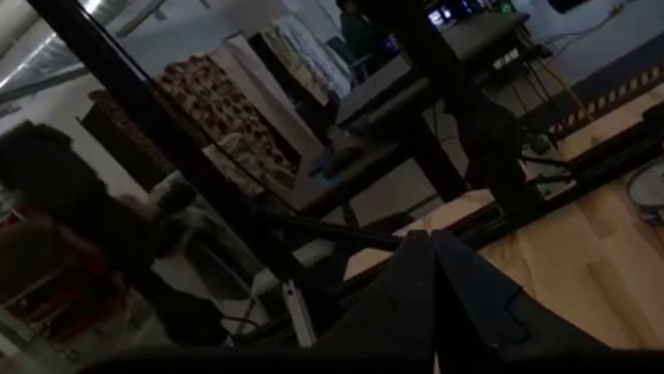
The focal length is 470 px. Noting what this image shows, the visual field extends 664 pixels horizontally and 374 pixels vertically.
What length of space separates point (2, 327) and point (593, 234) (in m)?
4.878

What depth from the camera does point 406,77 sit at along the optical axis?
1150 millimetres

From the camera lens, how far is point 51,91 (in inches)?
170.54

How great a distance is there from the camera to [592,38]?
317.7 centimetres

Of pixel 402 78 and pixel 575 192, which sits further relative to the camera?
pixel 402 78

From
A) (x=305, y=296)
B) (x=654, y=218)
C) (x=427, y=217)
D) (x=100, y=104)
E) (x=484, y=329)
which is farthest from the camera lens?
(x=100, y=104)

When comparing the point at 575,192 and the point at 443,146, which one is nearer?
the point at 575,192

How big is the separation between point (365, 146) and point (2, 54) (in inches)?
159.87

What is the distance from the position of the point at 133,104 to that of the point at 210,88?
3.243 metres

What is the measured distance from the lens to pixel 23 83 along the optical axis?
4.241 meters

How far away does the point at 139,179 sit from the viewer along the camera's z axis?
3.247 metres

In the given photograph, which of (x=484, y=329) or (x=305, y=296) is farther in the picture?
(x=305, y=296)

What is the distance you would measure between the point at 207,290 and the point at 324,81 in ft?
11.826

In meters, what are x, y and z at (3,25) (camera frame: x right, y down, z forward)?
(-2.541, -1.264, 3.871)

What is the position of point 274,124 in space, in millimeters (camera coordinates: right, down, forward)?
(-471, -530, 4052)

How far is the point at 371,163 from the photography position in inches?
45.14

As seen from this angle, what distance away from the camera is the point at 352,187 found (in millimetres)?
1168

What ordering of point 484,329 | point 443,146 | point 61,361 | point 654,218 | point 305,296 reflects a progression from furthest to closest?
1. point 61,361
2. point 443,146
3. point 305,296
4. point 654,218
5. point 484,329

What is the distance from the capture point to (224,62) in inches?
156.67

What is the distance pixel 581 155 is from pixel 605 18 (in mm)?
3298

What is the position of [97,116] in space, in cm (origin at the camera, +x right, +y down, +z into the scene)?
(-148.0, -45.3, 313.1)

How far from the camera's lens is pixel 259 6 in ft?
16.309

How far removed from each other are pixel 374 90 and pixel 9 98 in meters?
4.253
